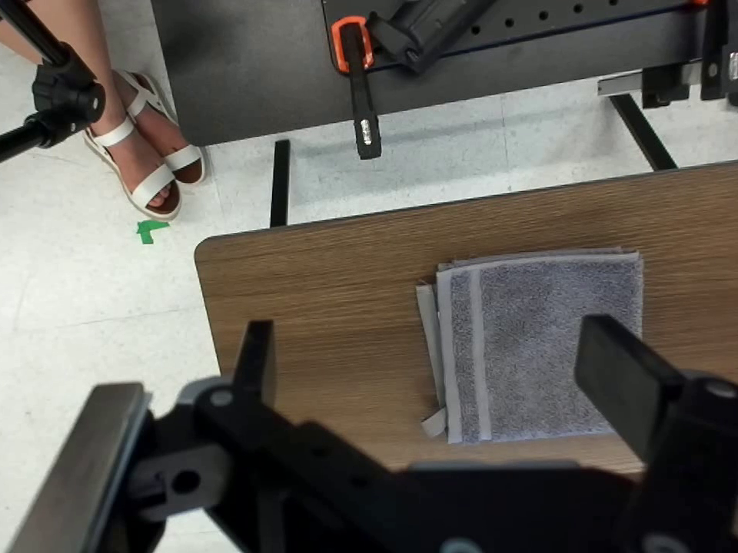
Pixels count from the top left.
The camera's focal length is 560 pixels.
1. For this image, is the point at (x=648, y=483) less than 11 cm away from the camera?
Yes
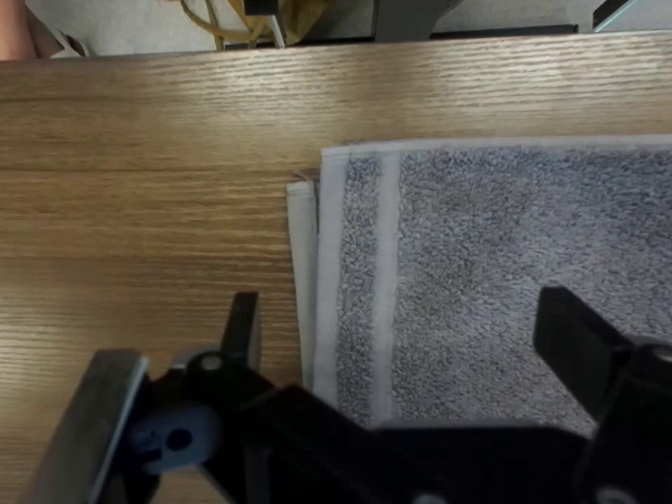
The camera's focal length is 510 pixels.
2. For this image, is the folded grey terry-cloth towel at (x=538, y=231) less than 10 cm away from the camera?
No
